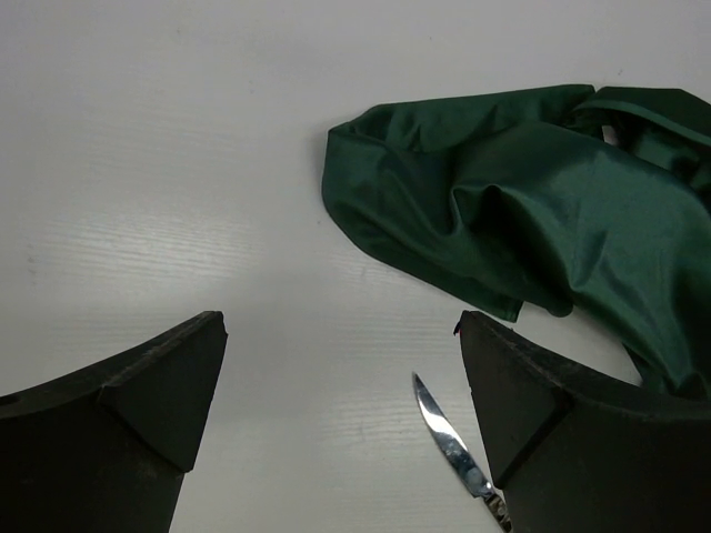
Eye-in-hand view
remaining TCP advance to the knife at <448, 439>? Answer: Approx. 1.2 in
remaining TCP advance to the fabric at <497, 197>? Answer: Approx. 4.8 in
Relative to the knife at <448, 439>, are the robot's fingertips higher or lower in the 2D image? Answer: Higher
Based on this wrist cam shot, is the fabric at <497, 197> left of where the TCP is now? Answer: Nope
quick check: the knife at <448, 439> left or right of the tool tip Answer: Right
